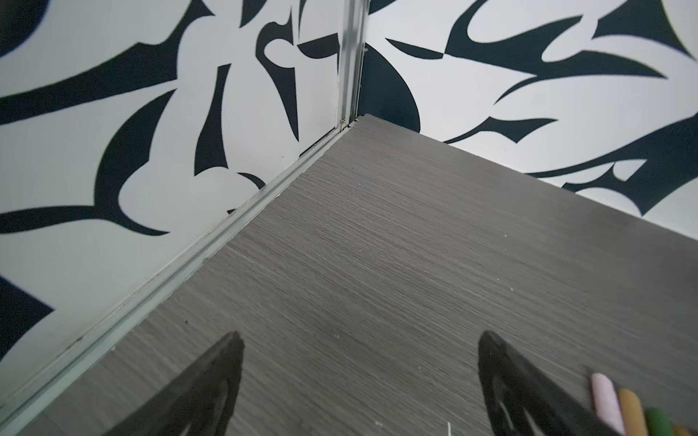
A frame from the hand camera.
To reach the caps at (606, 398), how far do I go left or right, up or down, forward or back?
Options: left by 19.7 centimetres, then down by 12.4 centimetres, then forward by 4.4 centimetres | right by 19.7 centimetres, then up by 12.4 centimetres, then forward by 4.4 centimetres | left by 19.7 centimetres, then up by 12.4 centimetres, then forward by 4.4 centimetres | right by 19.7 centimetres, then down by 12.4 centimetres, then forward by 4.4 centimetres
right by 19.7 centimetres, then down by 12.4 centimetres, then forward by 4.4 centimetres
